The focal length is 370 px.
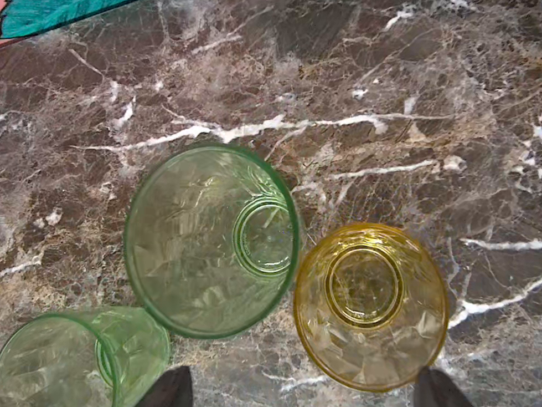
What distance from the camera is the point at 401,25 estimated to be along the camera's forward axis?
11.81 inches

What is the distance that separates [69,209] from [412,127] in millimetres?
307

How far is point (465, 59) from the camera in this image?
11.29 inches

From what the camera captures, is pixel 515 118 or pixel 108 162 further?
pixel 108 162

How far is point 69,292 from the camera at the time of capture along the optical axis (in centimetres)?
34.5

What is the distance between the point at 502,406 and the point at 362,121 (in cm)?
22.2

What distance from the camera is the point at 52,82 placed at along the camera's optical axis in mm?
365

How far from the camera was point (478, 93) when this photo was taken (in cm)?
28.3

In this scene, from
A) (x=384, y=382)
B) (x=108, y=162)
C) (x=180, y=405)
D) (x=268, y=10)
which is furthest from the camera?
(x=108, y=162)

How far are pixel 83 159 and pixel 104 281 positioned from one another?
10.5cm

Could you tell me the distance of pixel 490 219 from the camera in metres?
0.28

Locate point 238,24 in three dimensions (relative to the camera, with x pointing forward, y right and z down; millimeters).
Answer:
(331, -28, -151)

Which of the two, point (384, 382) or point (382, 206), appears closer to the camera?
point (384, 382)

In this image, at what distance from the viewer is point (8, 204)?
1.196 ft

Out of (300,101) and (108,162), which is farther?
(108,162)

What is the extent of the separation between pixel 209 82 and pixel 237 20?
0.06m

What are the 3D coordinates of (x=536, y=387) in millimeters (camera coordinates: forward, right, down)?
(261, 191, 122)

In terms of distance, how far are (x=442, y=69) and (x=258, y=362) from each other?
0.27 meters

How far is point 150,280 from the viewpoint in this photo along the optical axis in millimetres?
183

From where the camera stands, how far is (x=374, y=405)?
0.933 feet

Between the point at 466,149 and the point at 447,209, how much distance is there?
0.05m

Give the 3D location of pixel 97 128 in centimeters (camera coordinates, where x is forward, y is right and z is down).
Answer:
(35.2, -15.6, -6.5)

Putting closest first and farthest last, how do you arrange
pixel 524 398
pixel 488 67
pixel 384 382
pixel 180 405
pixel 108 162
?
pixel 180 405, pixel 384 382, pixel 524 398, pixel 488 67, pixel 108 162
